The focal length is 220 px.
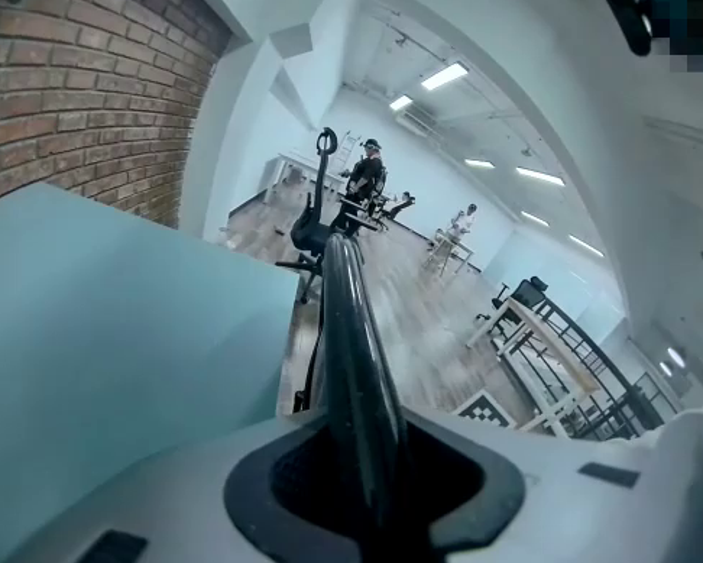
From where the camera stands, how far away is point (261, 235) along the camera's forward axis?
7.559 feet

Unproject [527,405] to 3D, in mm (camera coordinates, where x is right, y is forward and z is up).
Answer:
(2045, 1852, -1435)

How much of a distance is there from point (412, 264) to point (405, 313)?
2115 millimetres

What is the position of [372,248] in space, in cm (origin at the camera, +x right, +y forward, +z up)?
(36.8, 385.4, 59.6)

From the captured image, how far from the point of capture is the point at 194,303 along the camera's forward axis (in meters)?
0.305

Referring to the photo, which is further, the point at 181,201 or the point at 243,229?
the point at 243,229

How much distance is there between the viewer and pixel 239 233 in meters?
2.113

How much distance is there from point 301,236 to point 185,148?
0.925 metres

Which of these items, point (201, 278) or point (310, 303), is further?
point (310, 303)

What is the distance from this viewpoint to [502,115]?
10.685 ft

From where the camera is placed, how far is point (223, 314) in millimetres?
316

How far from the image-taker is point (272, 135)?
2.542 metres

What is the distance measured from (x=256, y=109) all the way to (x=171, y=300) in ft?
5.079

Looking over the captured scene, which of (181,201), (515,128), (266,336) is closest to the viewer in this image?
(266,336)

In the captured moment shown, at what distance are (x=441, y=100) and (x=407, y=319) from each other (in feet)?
17.381

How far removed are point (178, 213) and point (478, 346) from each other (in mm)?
3374

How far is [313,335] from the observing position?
1.441 meters

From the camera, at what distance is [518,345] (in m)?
2.488

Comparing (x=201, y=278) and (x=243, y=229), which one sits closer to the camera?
(x=201, y=278)

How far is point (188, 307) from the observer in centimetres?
29.3

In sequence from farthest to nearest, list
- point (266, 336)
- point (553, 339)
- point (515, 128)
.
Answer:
point (515, 128)
point (553, 339)
point (266, 336)

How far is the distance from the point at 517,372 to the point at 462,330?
3.234 ft

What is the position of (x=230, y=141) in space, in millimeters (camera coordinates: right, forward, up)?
(-738, 1141, 858)
